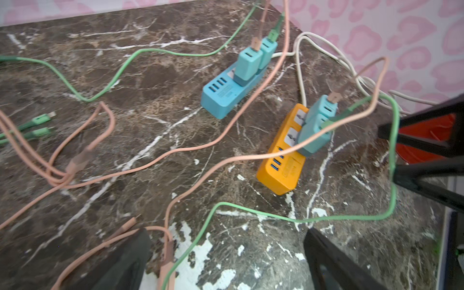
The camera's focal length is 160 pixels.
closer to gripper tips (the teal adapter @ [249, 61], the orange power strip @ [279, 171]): The orange power strip.
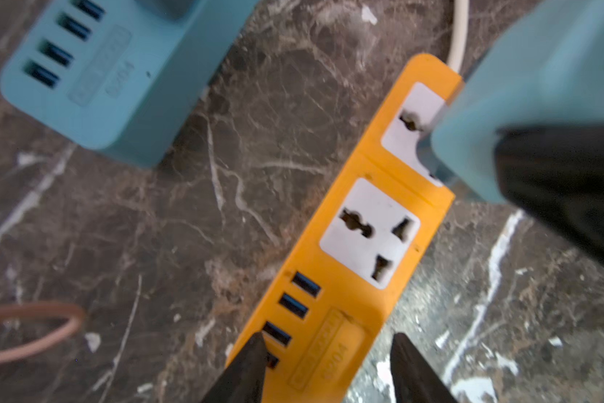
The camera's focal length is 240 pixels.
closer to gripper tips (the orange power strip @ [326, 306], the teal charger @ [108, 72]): The orange power strip.
